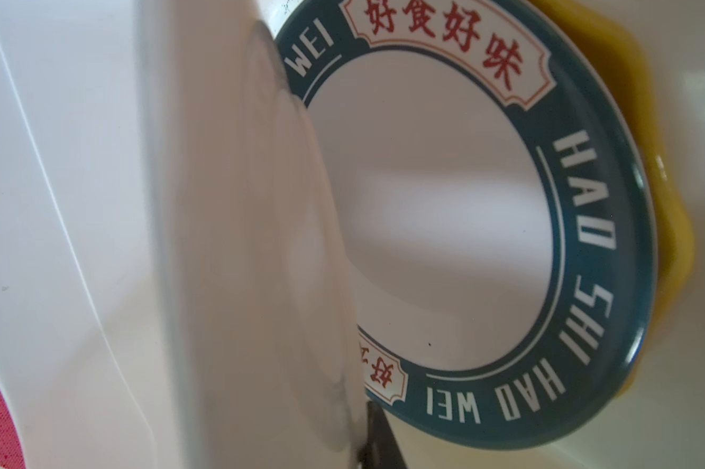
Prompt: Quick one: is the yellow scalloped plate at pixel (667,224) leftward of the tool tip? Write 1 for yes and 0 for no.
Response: 0

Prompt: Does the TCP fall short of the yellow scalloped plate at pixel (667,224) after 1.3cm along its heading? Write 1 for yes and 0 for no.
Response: 1

